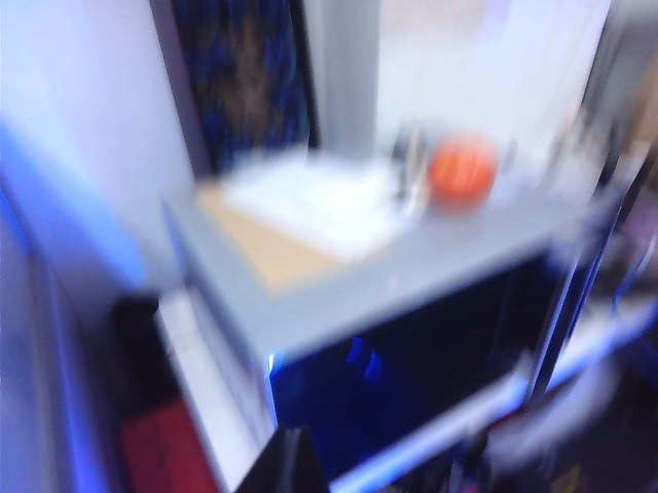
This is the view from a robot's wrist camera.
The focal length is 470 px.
the spot at pixel (549, 106) z distance from camera: 1.080 metres
estimated depth of the spot at pixel (182, 67): 0.710 metres
the spot at pixel (44, 53) or the spot at pixel (48, 389) farther away: the spot at pixel (44, 53)
d(the spot at pixel (346, 69), the spot at pixel (48, 389)): 0.699 metres
